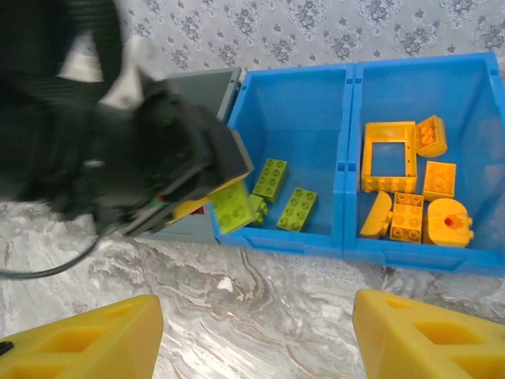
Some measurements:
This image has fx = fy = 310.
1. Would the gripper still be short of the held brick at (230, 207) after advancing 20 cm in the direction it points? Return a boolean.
False
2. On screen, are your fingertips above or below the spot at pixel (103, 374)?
Above
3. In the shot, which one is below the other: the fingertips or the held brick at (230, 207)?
The fingertips
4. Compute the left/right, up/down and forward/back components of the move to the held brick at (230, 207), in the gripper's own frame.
Left: 1.8 cm, down: 4.5 cm and forward: 14.5 cm
